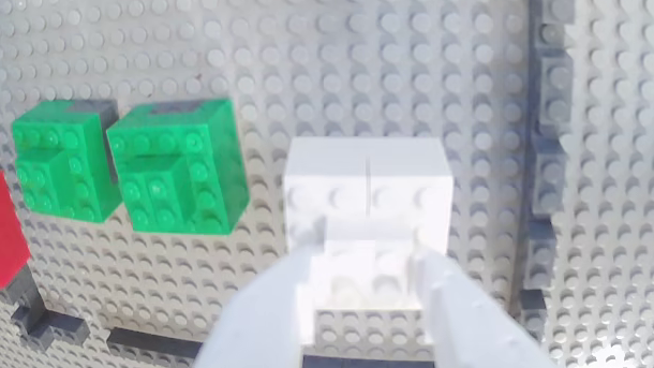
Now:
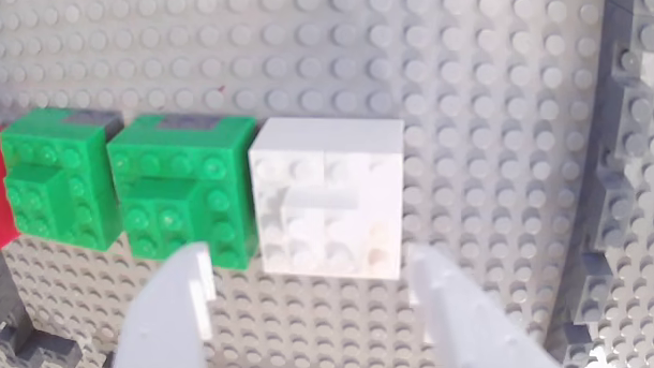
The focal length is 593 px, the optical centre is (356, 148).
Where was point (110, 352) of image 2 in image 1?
[115, 327]
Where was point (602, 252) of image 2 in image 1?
[546, 218]
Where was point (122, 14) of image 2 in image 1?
[115, 16]
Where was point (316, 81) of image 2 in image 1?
[277, 67]
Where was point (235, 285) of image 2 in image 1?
[220, 257]
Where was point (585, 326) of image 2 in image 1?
[539, 293]
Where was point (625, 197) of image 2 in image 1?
[556, 162]
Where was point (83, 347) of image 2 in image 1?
[90, 324]
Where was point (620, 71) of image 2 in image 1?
[542, 43]
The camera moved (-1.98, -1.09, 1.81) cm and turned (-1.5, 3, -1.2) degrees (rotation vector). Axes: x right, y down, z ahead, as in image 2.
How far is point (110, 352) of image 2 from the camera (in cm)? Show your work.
In image 1: (115, 327)
Lens distortion: too large to triangulate
Depth by eye ≈ 19.0 cm
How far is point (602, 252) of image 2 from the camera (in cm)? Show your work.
In image 1: (546, 218)
Lens distortion: too large to triangulate
Depth by eye ≈ 13.9 cm
